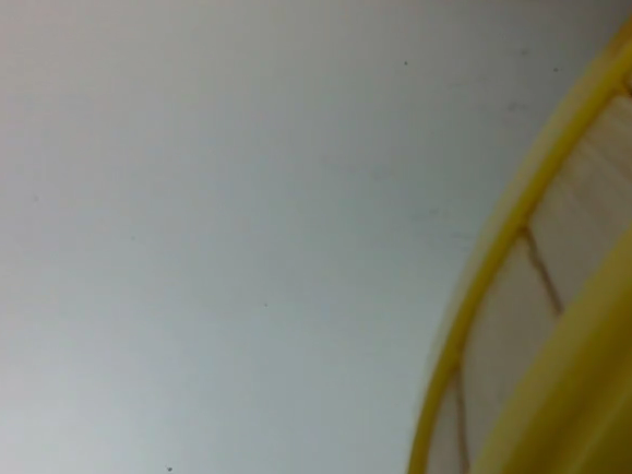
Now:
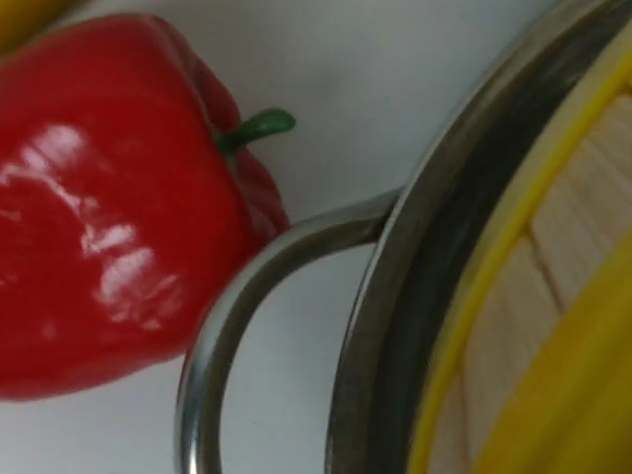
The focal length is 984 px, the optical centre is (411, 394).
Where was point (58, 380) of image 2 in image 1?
out of view
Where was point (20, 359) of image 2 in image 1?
out of view
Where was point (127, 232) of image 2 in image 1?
out of view
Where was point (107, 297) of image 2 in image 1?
out of view
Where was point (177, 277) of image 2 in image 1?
out of view
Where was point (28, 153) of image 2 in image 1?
out of view
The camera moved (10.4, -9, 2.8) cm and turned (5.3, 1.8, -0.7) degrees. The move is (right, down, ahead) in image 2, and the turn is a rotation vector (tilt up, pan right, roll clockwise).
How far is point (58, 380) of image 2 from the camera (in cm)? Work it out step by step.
Match in image 1: out of view, so can't triangulate
Estimated depth ≈ 20.1 cm
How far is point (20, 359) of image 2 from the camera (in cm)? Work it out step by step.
Match in image 1: out of view, so can't triangulate
Estimated depth ≈ 19.8 cm
